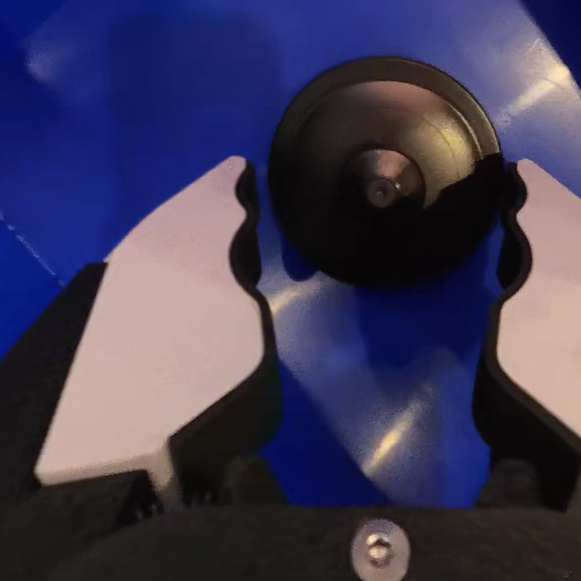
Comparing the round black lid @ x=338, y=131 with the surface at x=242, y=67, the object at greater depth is the surface at x=242, y=67.
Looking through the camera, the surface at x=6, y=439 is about 74 millimeters away.
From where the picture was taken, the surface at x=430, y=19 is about 130 millimeters away.
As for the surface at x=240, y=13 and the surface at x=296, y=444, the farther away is the surface at x=296, y=444.
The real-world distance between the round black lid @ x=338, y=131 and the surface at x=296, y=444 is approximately 118 millimeters.
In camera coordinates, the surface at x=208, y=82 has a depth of 150 millimeters.
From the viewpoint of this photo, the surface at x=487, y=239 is 151 millimeters away.
